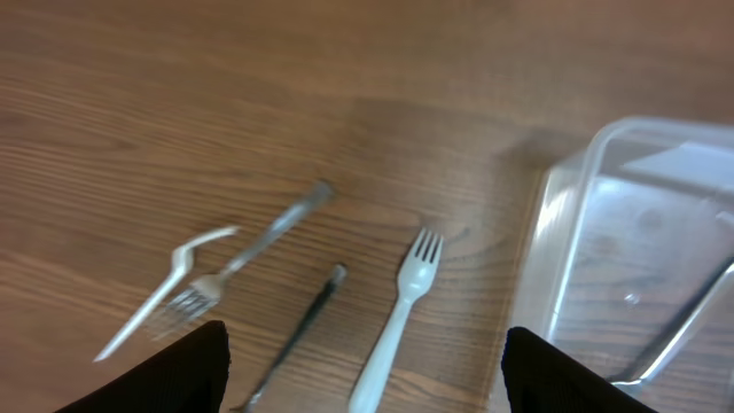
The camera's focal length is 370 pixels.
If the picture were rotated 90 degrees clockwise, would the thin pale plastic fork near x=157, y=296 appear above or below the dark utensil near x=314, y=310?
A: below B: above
B
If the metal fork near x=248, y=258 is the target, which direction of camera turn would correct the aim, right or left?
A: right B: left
B
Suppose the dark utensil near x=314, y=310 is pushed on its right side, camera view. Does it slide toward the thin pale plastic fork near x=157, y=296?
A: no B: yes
B
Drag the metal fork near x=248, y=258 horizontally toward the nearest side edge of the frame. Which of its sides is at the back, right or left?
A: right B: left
A
